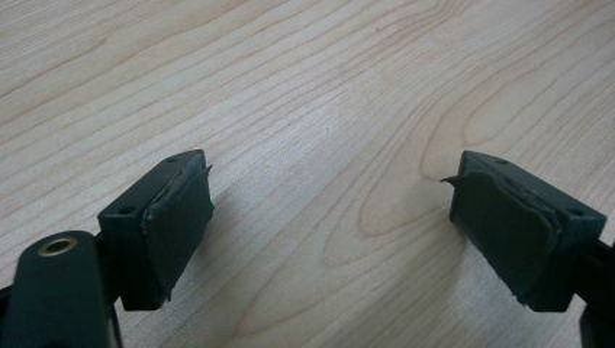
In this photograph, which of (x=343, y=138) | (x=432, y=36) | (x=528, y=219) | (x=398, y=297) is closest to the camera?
(x=528, y=219)

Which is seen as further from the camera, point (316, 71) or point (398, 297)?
point (316, 71)

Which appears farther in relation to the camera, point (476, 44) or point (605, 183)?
point (476, 44)

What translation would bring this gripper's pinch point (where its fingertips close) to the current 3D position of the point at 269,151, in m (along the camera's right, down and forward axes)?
(-0.024, -0.010, 0.000)

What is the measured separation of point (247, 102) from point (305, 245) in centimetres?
5.9

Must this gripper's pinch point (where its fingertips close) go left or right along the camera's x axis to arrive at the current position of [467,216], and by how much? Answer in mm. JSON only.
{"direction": "right", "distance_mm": 34}

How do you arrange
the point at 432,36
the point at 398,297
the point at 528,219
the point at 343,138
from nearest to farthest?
the point at 528,219 → the point at 398,297 → the point at 343,138 → the point at 432,36

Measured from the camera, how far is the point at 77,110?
0.120m

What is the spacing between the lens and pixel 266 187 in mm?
106

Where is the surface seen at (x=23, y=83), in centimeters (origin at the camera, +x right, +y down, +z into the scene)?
(-11.3, -3.6, 12.5)

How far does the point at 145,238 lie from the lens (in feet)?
0.201

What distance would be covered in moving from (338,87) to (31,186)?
11.5 centimetres

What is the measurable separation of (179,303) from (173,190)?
0.040 meters

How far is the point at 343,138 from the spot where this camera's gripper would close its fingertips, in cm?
1.5

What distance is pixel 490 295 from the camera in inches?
3.64

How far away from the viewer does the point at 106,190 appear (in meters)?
0.106

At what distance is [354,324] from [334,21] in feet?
0.399

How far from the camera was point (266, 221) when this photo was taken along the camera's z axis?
10.2cm

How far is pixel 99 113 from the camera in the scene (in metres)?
0.119

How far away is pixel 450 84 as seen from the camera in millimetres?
125

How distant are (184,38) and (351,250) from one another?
112mm

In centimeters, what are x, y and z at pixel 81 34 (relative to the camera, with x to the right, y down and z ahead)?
(-9.9, -6.1, 13.6)

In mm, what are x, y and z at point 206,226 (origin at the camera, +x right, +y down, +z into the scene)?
(-33, 17, 102)

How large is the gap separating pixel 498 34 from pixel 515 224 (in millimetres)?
108

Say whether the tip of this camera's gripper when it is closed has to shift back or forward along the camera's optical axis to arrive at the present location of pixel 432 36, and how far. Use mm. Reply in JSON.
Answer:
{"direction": "forward", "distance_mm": 24}

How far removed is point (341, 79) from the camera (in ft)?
0.412

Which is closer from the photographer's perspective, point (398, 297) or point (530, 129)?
point (398, 297)
